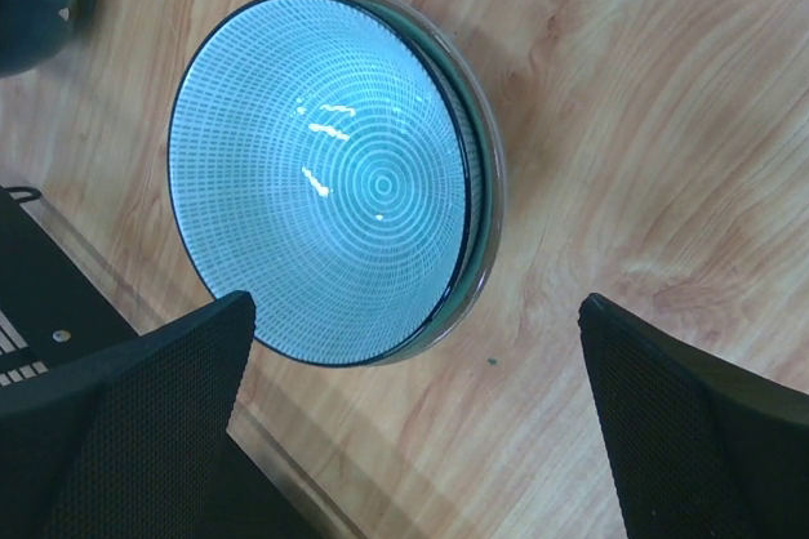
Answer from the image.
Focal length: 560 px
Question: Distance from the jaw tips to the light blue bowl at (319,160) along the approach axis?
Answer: The axial distance from the jaws to the light blue bowl at (319,160) is 0.070 m.

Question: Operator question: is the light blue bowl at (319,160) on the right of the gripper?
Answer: No.

